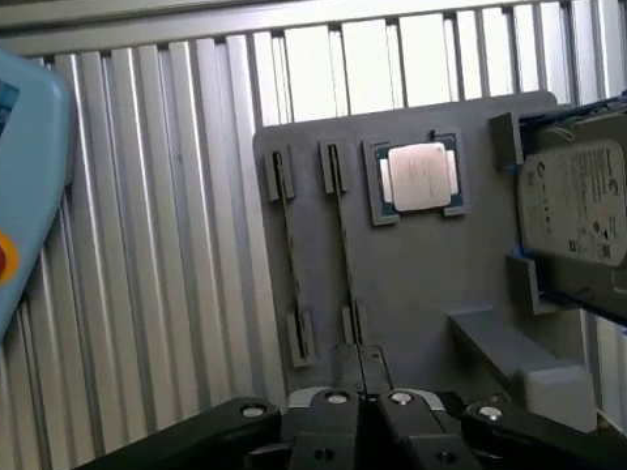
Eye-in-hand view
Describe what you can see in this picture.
Your black gripper is over a grey plate holding a processor chip and two thin upright boards in slots, with a hard drive in a blue-edged frame on the right, all on a ridged metal surface.
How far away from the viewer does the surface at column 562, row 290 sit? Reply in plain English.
It's 301mm away.
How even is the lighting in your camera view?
It is uneven, with bright glare on the metal surface near the top and dimmer areas elsewhere.
